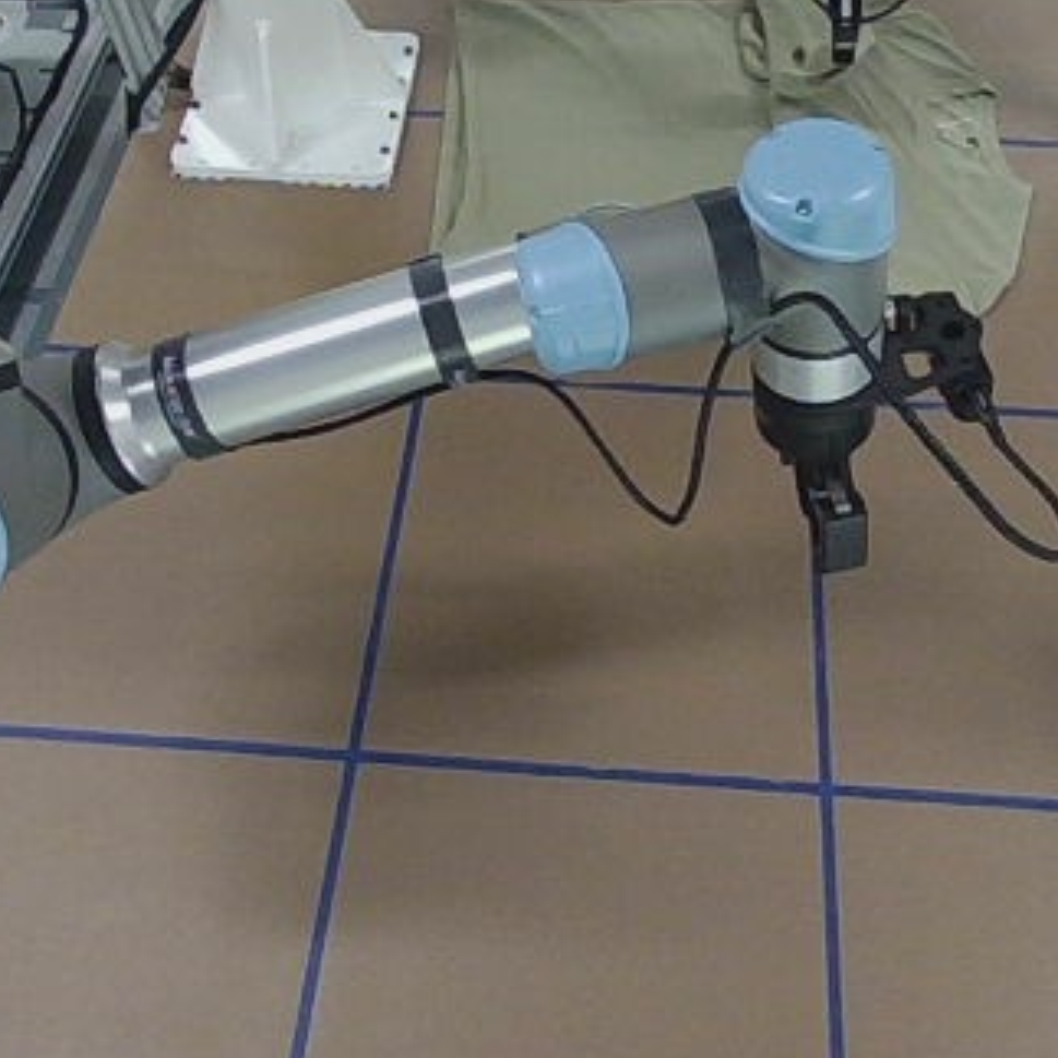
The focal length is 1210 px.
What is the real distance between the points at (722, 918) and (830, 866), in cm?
9.8
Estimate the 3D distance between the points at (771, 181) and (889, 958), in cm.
65.3
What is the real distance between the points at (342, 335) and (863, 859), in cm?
60.5
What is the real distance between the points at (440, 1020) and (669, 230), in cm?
64.5
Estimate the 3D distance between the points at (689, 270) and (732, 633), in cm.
56.7
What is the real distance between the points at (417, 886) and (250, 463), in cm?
44.4
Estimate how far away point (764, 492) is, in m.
1.18
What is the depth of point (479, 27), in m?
1.58
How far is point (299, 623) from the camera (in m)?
1.09
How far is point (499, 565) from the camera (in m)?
1.13
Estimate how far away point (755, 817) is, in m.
1.00
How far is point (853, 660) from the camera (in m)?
1.08
